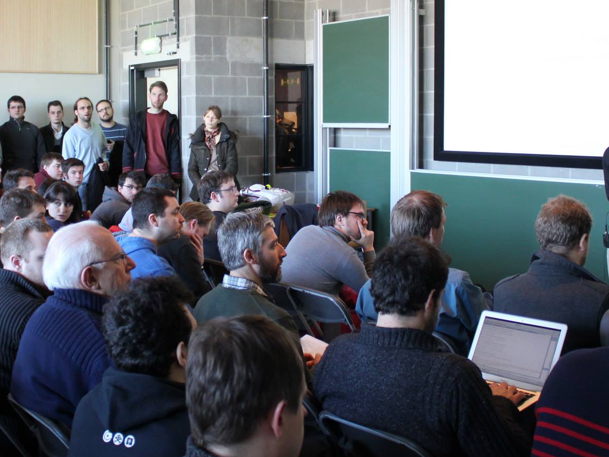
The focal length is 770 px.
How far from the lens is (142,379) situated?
5.57 ft

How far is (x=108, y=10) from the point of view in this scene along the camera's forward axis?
906cm

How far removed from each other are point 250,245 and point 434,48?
462 cm

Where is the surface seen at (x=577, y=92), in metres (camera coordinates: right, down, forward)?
(2.09, -1.05, 6.00)

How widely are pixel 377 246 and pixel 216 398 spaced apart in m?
6.62

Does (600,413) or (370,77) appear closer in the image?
(600,413)

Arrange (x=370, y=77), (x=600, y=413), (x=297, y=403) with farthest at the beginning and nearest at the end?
(x=370, y=77) → (x=600, y=413) → (x=297, y=403)

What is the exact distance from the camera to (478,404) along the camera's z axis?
1817 millimetres

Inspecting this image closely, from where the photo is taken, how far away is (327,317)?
345cm

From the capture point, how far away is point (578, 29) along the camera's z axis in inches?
234

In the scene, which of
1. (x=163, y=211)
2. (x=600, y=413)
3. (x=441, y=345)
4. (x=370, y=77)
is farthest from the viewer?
(x=370, y=77)

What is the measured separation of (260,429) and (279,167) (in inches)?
291

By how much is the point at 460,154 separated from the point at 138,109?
401 centimetres

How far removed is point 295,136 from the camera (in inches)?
345

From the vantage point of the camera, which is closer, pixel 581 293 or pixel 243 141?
pixel 581 293

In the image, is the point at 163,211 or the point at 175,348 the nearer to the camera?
the point at 175,348

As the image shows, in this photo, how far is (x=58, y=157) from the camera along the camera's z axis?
612 centimetres

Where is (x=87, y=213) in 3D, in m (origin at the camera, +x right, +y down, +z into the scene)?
(-1.63, -0.11, 5.71)

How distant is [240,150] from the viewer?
828 cm

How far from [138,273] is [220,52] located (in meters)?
5.02

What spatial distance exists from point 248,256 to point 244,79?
18.4 feet

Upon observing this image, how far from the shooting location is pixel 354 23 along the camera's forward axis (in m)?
7.53

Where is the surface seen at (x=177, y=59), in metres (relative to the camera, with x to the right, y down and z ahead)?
(-1.36, -1.81, 8.07)
